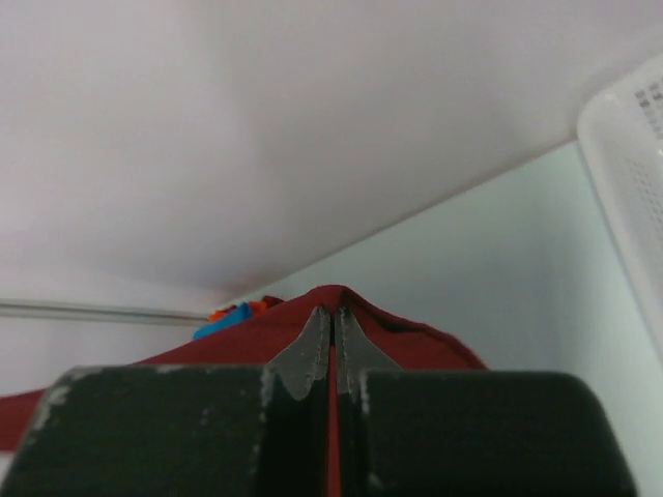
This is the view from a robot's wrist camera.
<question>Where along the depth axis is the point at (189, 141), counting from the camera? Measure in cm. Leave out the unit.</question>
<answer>45</answer>
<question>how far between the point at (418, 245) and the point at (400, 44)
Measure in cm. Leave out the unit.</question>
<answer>32</answer>
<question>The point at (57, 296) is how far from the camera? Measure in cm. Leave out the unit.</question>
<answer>83</answer>
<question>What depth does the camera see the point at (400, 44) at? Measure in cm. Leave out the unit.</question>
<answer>36</answer>
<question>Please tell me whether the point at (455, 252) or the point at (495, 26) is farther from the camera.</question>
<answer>point at (455, 252)</answer>
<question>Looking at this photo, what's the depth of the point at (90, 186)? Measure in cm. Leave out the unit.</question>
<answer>51</answer>
